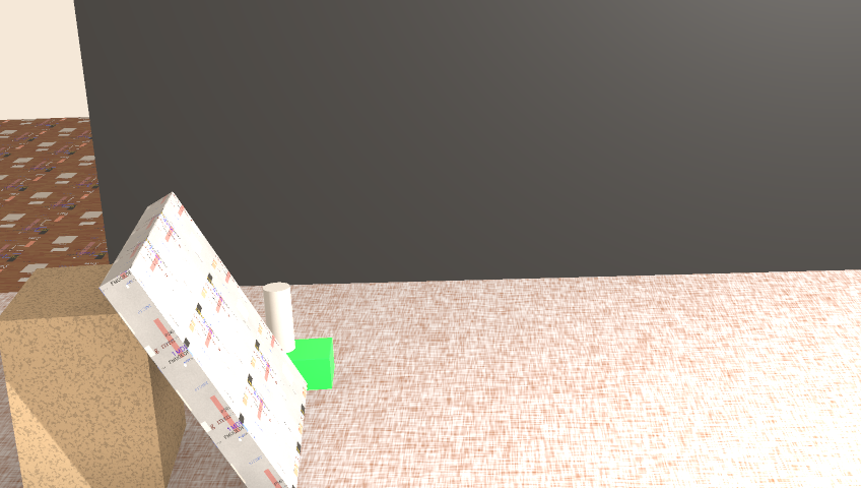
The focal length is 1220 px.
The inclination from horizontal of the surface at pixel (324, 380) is 90°.
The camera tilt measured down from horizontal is 18°.
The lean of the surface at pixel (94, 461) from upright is 0°.
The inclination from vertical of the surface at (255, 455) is 0°.
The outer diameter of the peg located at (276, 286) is 1.8 centimetres.
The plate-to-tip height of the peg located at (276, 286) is 4.5 centimetres.
